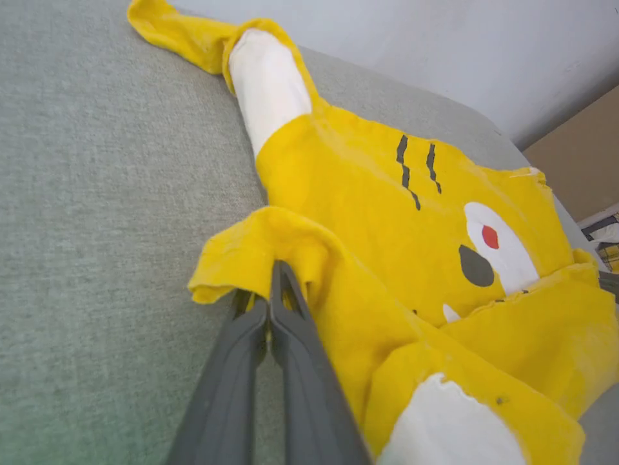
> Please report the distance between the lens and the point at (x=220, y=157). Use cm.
Close to 15.1 centimetres.
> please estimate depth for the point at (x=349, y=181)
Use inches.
I'd estimate 6.4 inches.
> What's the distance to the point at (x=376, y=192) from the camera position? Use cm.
About 17.5 centimetres.
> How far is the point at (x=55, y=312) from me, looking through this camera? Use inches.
3.4 inches from the camera.
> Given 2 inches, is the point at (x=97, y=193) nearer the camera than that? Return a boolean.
false
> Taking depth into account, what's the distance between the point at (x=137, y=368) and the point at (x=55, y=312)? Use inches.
That's roughly 1.1 inches.
